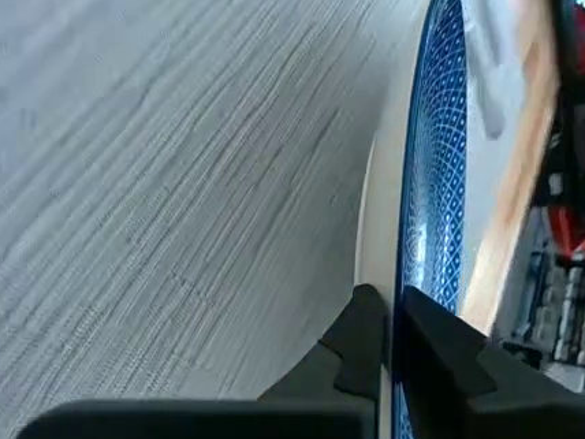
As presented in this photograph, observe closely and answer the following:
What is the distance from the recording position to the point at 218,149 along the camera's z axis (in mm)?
171

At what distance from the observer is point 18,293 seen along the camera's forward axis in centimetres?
12.5

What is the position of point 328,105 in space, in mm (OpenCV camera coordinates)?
(19, -56, 221)

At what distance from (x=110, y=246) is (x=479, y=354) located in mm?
115

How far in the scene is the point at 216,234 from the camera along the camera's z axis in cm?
17.3

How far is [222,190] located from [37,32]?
0.07 meters

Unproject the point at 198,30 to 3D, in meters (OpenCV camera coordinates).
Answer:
(-0.032, -0.066, 0.162)

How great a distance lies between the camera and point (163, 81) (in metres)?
0.15

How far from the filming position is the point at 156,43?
150 mm

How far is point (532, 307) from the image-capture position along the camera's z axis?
2919mm

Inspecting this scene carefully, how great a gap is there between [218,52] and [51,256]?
3.55 inches

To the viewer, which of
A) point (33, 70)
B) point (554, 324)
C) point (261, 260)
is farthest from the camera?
point (554, 324)

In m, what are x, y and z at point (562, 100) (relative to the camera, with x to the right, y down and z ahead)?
(0.381, -0.169, 0.583)

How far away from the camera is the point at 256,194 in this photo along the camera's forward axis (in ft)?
0.62

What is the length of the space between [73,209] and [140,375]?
0.06 meters

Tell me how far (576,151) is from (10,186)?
2.361 ft

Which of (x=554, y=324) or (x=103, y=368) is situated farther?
(x=554, y=324)

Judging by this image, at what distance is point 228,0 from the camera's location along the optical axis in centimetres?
17.2

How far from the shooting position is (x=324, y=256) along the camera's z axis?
226mm

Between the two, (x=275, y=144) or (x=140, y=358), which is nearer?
(x=140, y=358)

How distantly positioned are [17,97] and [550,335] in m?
3.40

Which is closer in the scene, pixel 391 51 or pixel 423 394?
pixel 423 394

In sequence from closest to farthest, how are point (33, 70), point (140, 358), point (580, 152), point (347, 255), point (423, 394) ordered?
point (423, 394)
point (33, 70)
point (140, 358)
point (347, 255)
point (580, 152)
